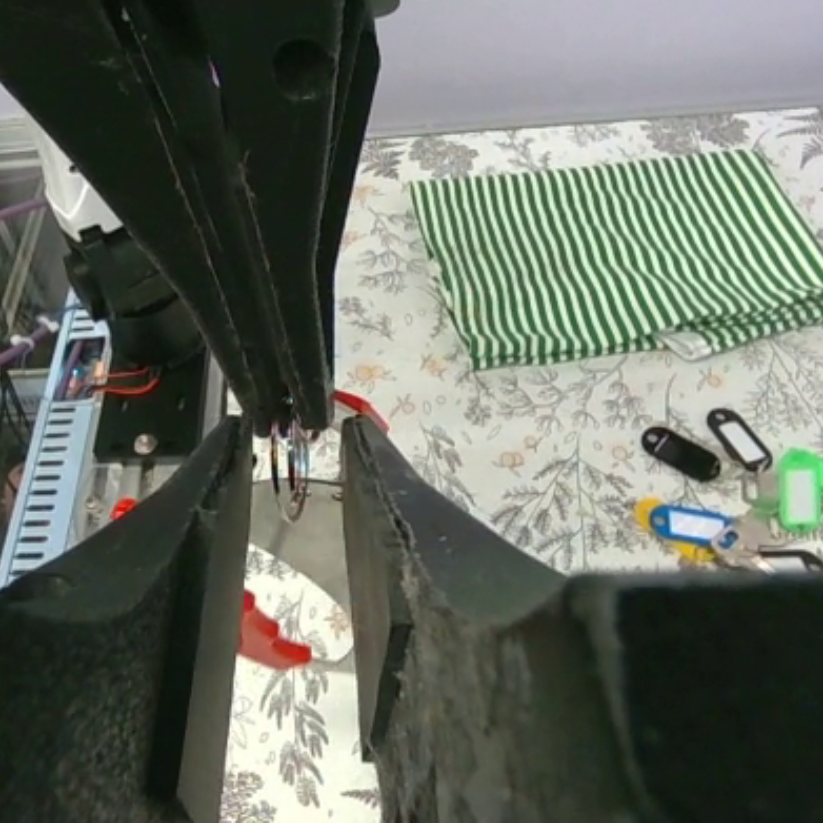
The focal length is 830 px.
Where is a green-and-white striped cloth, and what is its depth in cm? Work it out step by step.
Pixel: (573, 264)
Opposite edges: (441, 279), (818, 242)
Apparent span = √((818 - 441)² + (279 - 242)²) = 379 px
Actual span ≈ 27.2 cm
Distance from the camera = focal length × actual span / apparent span = 830 × 27.2 / 379 = 59.6 cm
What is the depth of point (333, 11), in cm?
9.9
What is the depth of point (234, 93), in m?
0.11
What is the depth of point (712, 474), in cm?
48.9
